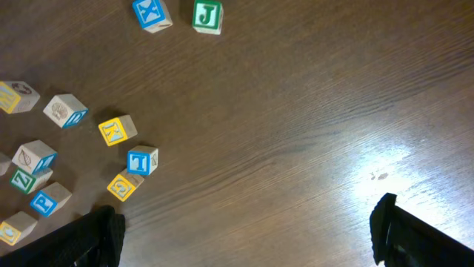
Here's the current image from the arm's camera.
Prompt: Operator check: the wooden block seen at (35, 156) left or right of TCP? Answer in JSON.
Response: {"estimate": "left"}

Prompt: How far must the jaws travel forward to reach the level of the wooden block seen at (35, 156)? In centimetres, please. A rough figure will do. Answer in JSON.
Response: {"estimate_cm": 20}

